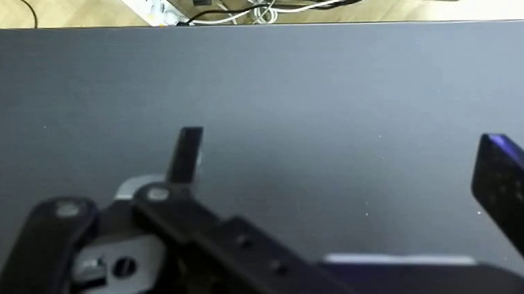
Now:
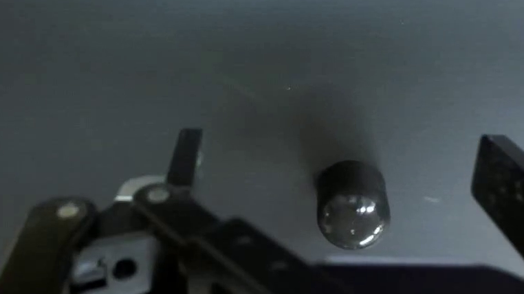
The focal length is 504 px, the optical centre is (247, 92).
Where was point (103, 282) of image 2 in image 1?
on the gripper
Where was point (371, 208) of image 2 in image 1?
out of view
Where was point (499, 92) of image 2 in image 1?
hidden
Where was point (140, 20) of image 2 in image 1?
[75, 166]
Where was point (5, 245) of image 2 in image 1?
out of view
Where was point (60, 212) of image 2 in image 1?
on the gripper
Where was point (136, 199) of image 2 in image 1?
on the gripper
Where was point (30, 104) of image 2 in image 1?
out of view
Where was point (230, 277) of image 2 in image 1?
on the gripper
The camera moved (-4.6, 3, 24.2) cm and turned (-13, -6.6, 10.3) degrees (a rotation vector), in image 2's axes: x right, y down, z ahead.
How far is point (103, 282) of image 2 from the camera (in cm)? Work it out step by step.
In image 1: it moves with the camera, so can't triangulate
Depth ≈ 11.3 cm
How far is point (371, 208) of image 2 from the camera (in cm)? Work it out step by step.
In image 1: out of view, so can't triangulate
Depth ≈ 34.5 cm
